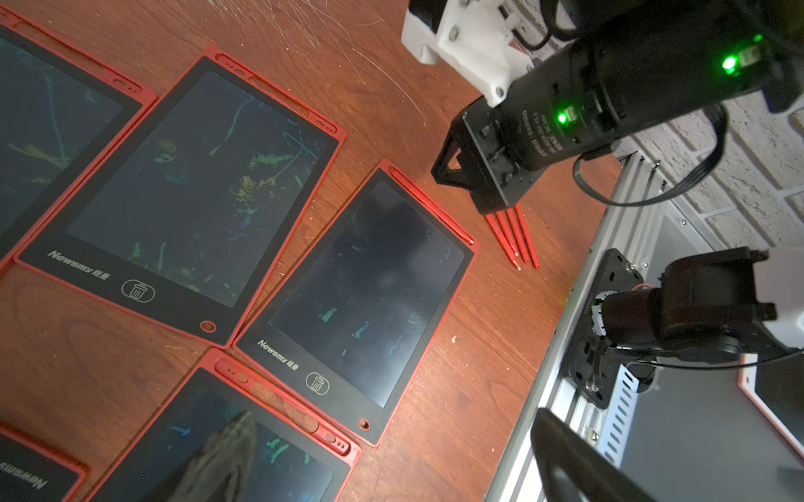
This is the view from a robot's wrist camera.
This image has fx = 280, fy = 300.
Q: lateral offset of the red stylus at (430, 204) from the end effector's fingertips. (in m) For the red stylus at (430, 204): 0.037 m right.
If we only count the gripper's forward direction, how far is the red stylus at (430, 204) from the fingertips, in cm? Estimated 24.0 cm.
